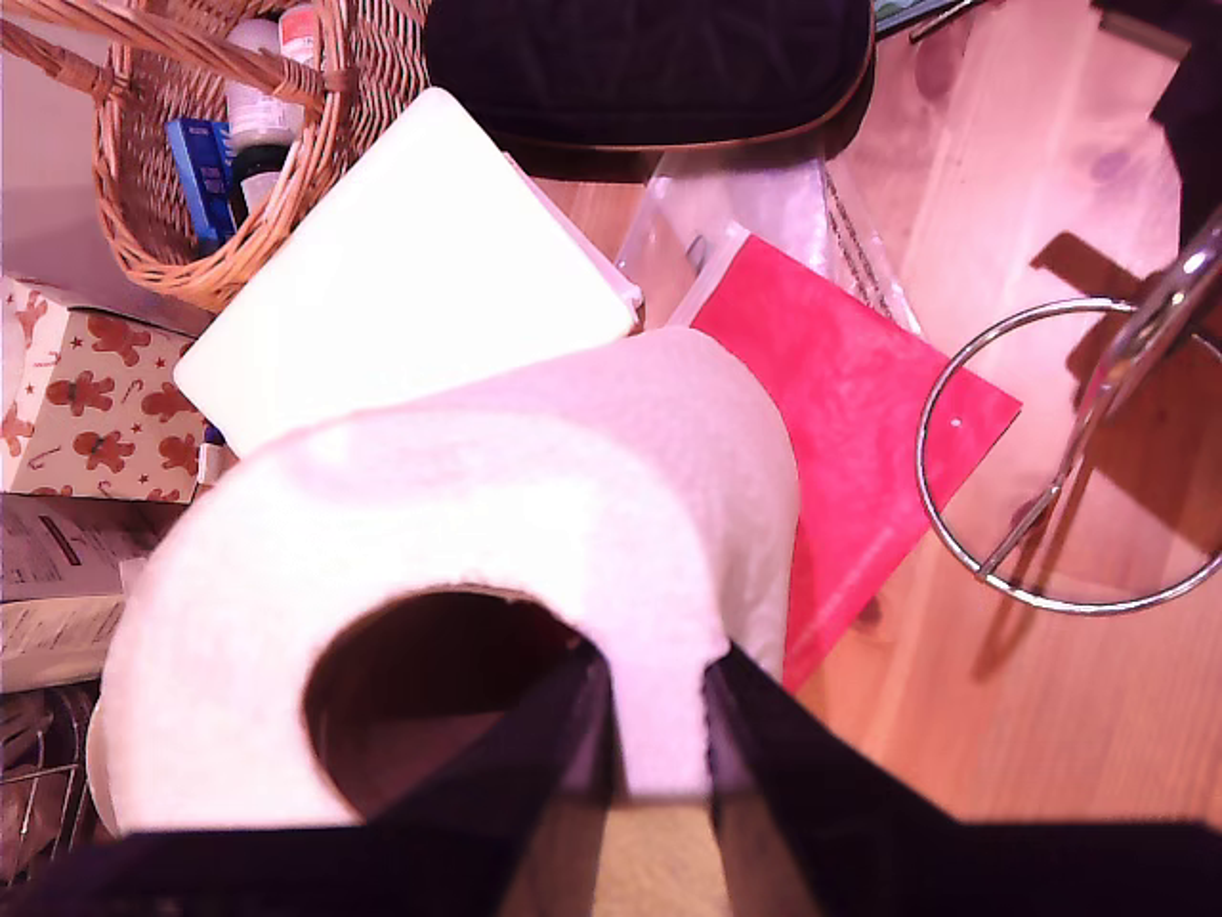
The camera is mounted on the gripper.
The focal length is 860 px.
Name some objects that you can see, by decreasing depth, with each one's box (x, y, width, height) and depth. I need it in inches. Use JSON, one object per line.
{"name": "metal wire basket", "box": [0, 682, 97, 233], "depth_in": 22.9}
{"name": "blue small box", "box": [166, 118, 69, 138], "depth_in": 20.8}
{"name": "wicker basket", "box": [0, 0, 428, 311], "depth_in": 20.6}
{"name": "white bottle", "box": [225, 19, 69, 134], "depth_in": 20.5}
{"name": "white cardboard box", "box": [0, 493, 181, 200], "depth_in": 20.5}
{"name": "gingerbread print box", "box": [0, 277, 204, 225], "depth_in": 20.4}
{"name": "clear plastic bag", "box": [617, 136, 303, 198], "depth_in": 18.2}
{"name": "white cardboard box", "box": [176, 88, 460, 369], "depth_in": 16.7}
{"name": "red plastic envelope", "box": [691, 237, 329, 455], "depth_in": 16.6}

